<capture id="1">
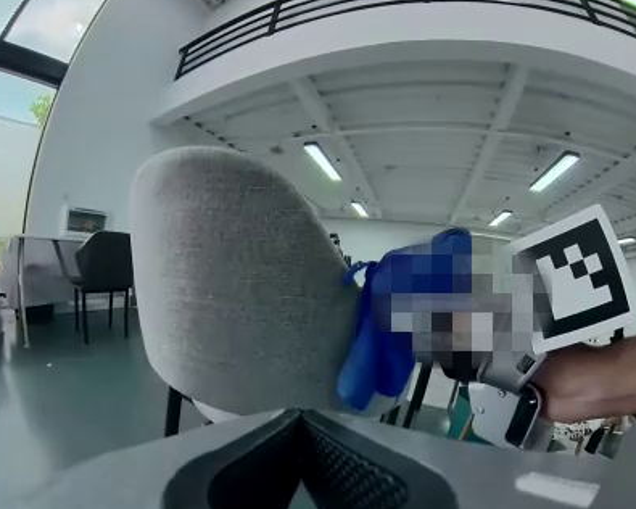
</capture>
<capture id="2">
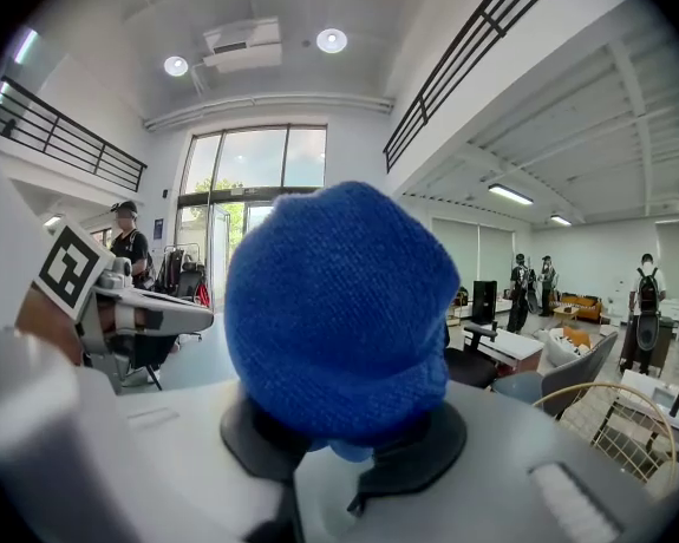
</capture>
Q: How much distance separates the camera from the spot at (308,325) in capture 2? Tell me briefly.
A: It's about 5.3 cm away.
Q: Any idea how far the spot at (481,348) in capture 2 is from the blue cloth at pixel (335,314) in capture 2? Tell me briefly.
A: roughly 165.5 cm
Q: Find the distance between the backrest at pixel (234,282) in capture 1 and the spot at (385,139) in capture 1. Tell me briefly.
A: Roughly 354.7 cm in a straight line.
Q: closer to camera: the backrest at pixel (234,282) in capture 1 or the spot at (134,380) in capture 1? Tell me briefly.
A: Closer: the backrest at pixel (234,282) in capture 1
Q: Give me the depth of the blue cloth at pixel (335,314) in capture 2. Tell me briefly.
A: Roughly 5.2 cm from the viewpoint.
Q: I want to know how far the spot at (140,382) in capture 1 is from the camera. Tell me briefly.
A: It's roughly 102.6 cm from the lens.
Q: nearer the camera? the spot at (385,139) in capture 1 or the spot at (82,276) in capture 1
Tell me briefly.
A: Pretty sure it's the spot at (82,276) in capture 1.
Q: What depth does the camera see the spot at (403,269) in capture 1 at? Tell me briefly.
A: Looks like 20.2 cm.
